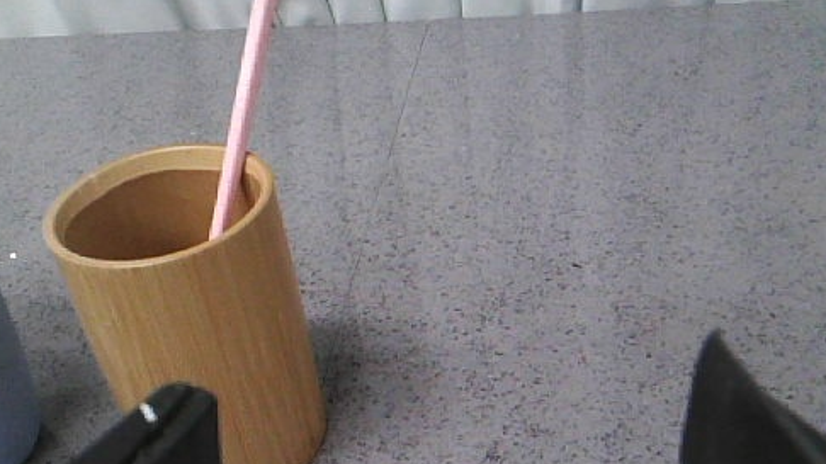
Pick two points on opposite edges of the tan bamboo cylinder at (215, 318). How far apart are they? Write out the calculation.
True size ≈ 7.7 cm
Endpoints: (100, 367), (296, 285)
Size in the image = sqrt((296 - 100)^2 + (367 - 285)^2) = 212 px
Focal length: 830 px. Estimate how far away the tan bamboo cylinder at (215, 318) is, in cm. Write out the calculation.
Depth = focal length * true size / size in the image = 830 * 7.7 / 212 = 30.1 cm
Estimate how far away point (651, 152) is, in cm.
54.3
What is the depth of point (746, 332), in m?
0.402
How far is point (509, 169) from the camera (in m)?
0.545
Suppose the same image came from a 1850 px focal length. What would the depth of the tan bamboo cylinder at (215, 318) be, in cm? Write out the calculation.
Depth = focal length * true size / size in the image = 1850 * 7.7 / 212 = 67.2 cm
